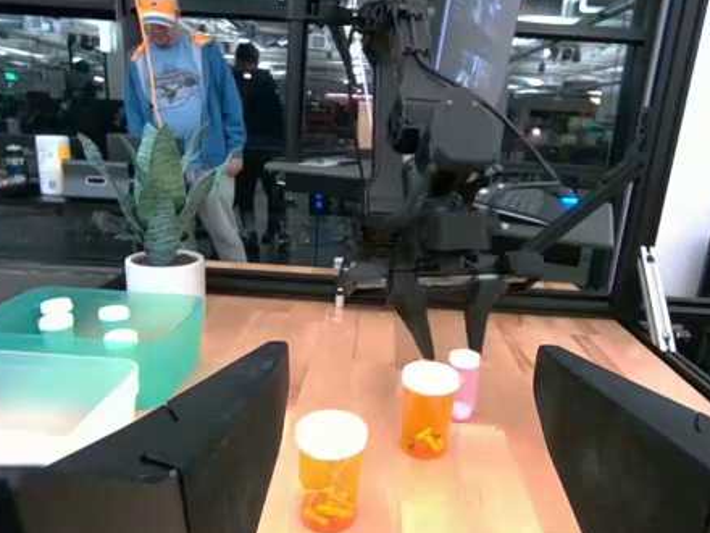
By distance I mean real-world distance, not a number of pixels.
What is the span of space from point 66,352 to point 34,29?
11.371ft

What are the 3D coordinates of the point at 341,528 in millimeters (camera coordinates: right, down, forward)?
(-9, 178, 348)

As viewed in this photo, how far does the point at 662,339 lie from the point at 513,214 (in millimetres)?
540

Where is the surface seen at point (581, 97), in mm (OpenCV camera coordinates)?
(1288, -956, 2939)

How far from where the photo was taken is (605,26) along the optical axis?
2.706 meters

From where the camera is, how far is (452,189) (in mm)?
463

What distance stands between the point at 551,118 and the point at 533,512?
9.782ft

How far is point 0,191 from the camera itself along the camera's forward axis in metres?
2.451

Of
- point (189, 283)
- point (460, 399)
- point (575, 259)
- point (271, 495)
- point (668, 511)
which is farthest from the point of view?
point (575, 259)

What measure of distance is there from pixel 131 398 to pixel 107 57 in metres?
3.325

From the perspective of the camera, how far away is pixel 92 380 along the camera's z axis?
16.72 inches

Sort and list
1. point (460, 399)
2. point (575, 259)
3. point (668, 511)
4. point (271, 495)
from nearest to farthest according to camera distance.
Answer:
point (668, 511) < point (271, 495) < point (460, 399) < point (575, 259)

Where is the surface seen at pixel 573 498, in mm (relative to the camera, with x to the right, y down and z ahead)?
(38, 40, 87)

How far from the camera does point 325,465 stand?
32.7 centimetres

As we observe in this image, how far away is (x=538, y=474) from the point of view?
0.420 meters

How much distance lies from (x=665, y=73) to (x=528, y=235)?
0.458m

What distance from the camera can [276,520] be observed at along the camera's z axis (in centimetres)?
35.4

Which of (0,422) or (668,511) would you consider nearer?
(668,511)

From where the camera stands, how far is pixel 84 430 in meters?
0.340

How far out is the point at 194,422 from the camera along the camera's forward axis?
7.1 centimetres

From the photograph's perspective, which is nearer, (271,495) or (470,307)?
(271,495)

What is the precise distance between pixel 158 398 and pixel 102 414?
0.418ft

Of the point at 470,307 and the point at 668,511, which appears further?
the point at 470,307
